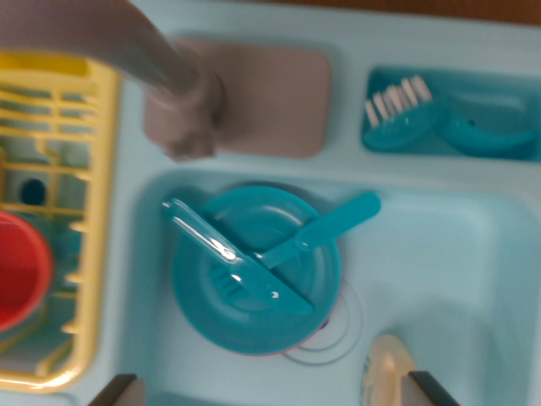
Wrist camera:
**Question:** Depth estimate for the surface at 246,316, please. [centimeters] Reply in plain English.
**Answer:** The camera is 30.6 centimeters from the surface at 246,316.

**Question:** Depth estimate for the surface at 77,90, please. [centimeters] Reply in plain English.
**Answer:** The camera is 26.8 centimeters from the surface at 77,90.

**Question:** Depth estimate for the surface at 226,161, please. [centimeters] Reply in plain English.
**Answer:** The camera is 24.3 centimeters from the surface at 226,161.

